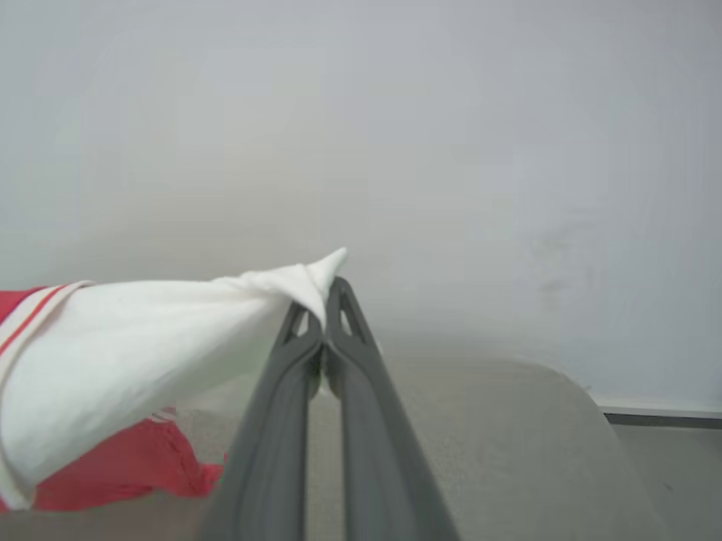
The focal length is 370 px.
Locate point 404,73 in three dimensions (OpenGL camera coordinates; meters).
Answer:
(0.057, 0.263, -0.490)

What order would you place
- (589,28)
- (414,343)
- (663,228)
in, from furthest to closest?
(414,343), (663,228), (589,28)

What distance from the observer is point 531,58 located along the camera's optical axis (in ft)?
1.57

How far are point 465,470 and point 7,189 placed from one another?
873mm

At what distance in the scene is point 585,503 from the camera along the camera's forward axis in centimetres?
38.8

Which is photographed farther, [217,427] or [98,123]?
[98,123]

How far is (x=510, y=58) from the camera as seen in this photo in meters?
0.48

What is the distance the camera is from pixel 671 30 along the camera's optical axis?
459 mm

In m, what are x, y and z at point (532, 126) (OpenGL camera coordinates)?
(0.234, 0.198, -0.524)

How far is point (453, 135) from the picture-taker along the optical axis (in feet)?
1.75

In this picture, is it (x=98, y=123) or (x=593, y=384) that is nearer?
(x=98, y=123)

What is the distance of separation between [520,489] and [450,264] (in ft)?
1.14

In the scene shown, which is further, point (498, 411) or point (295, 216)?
point (295, 216)

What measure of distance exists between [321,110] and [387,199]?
0.17m

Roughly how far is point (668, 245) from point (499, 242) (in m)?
0.26

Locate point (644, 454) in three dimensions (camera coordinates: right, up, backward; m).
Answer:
(0.554, -0.362, -0.755)

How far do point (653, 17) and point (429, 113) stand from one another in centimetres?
27.8

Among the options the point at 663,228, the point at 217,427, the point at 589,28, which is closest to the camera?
the point at 217,427

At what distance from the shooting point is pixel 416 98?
1.659 ft

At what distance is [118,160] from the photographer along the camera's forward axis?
22.00 inches

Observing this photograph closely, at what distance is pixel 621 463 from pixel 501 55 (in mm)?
508

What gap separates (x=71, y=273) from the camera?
69.0 cm

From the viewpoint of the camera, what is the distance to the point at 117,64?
483 mm
